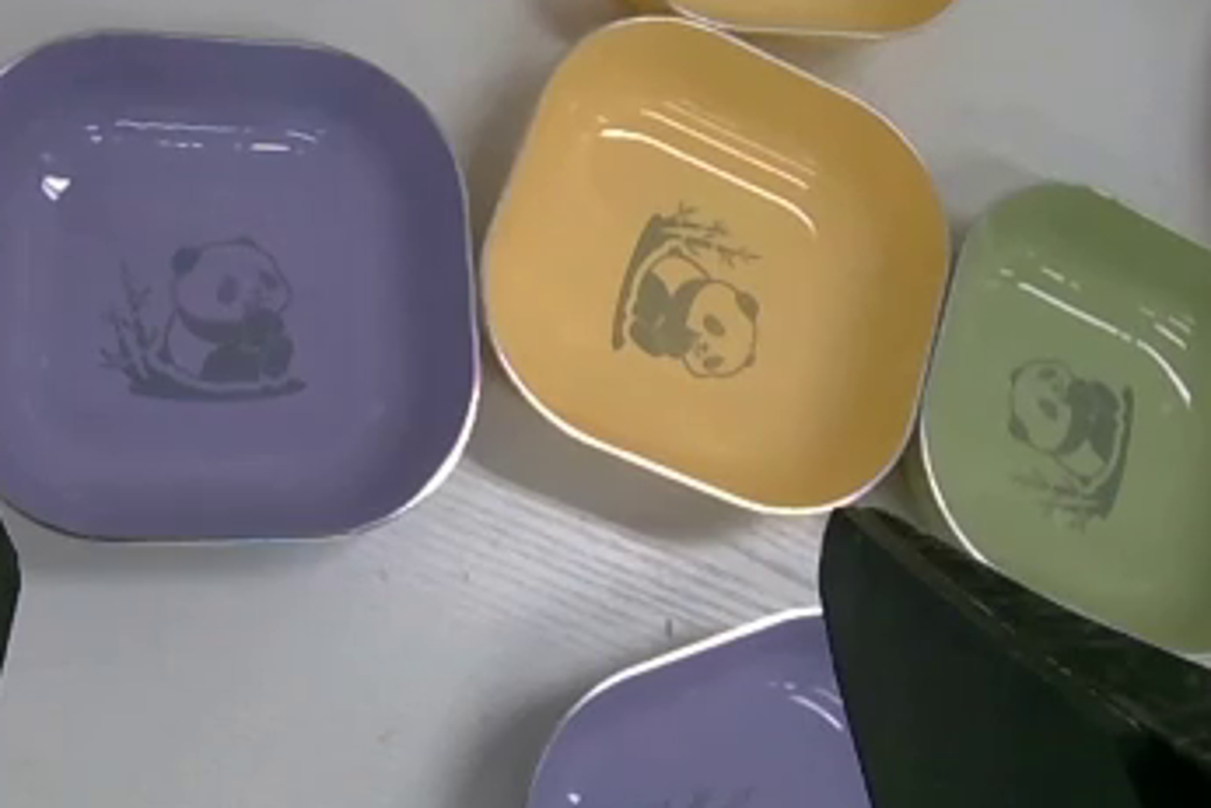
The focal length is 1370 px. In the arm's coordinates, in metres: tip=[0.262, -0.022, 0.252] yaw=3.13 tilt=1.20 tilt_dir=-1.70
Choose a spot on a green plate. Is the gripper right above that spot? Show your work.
Green plate: pixel (1121, 404)
Where the gripper would land: (211, 693)
Error right in the image ≈ 0.309 m
Error up in the image ≈ 0.101 m
Image right, in the arm's axes = (cos(yaw), sin(yaw)) = (cos(3.13), sin(3.13)) = (-1.000, 0.012)
Image up, in the arm's axes = (-sin(yaw), cos(yaw)) = (-0.012, -1.000)
Move = error right * image right + error up * image up = 0.309 * (-1.000, 0.012) + 0.101 * (-0.012, -1.000) = (-0.310, -0.097) m
New position = tip + move = (0.262, -0.022) + (-0.310, -0.097) = (-0.048, -0.119) m
Distance to move = sqrt((-0.310)^2 + (-0.097)^2) = 0.325 m
Lined up (within 0.02 m)? 0.325 >= 0.02, so no
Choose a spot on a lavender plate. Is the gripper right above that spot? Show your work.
Lavender plate: pixel (211, 316)
Where the gripper would land: (211, 693)
Error right in the image ≈ -0.005 m
Error up in the image ≈ 0.107 m
Image right, in the arm's axes = (cos(yaw), sin(yaw)) = (cos(3.13), sin(3.13)) = (-1.000, 0.012)
Image up, in the arm's axes = (-sin(yaw), cos(yaw)) = (-0.012, -1.000)
Move = error right * image right + error up * image up = -0.005 * (-1.000, 0.012) + 0.107 * (-0.012, -1.000) = (0.004, -0.107) m
New position = tip + move = (0.262, -0.022) + (0.004, -0.107) = (0.266, -0.129) m
Distance to move = sqrt(0.004^2 + (-0.107)^2) = 0.107 m
Lined up (within 0.02 m)? 0.107 >= 0.02, so no
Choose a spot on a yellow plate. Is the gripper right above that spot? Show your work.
Yellow plate: pixel (715, 246)
Where the gripper would land: (211, 693)
Error right in the image ≈ 0.155 m
Error up in the image ≈ 0.143 m
Image right, in the arm's axes = (cos(yaw), sin(yaw)) = (cos(3.13), sin(3.13)) = (-1.000, 0.012)
Image up, in the arm's axes = (-sin(yaw), cos(yaw)) = (-0.012, -1.000)
Move = error right * image right + error up * image up = 0.155 * (-1.000, 0.012) + 0.143 * (-0.012, -1.000) = (-0.157, -0.141) m
New position = tip + move = (0.262, -0.022) + (-0.157, -0.141) = (0.105, -0.163) m
Distance to move = sqrt((-0.157)^2 + (-0.141)^2) = 0.211 m
Lined up (within 0.02 m)? 0.211 >= 0.02, so no
